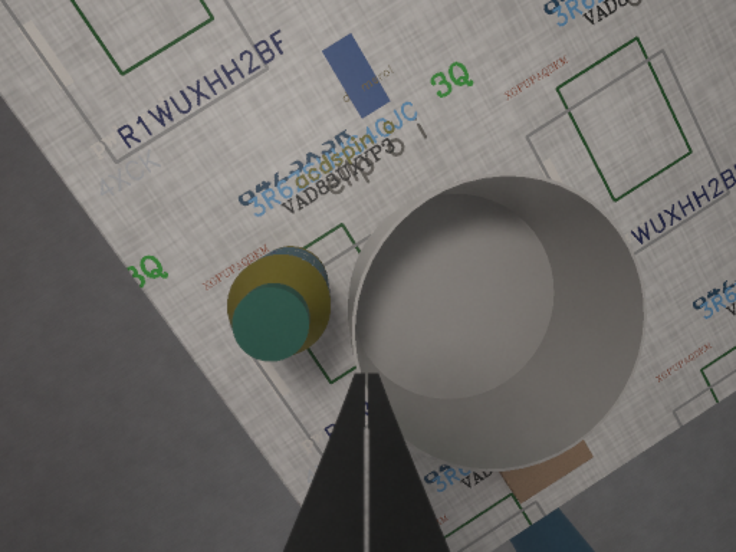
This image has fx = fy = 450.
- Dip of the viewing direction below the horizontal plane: 81°
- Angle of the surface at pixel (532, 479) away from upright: 90°
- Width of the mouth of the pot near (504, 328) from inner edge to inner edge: 0.15 meters
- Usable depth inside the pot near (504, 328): 0.08 meters
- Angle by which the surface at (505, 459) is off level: 90°
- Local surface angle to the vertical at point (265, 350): 90°
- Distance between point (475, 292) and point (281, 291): 0.17 meters
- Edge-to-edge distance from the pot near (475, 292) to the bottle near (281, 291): 0.01 meters
